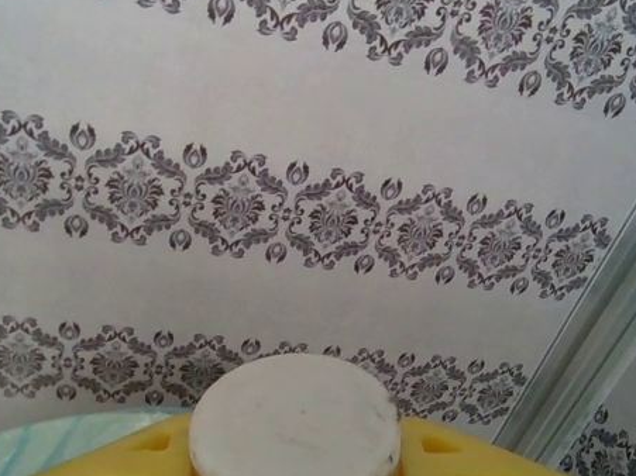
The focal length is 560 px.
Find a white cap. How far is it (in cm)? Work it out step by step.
Position in the image: (295, 435)
Edge pixels: (192, 462), (398, 462)
Size in pixels = 398 - 192 = 206 px
Actual size ≈ 2.7 cm
Depth = focal length × actual size / size in pixels = 560 × 2.7 / 206 = 7.3 cm
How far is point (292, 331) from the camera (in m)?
0.39
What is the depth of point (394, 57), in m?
0.30
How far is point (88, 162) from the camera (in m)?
0.30
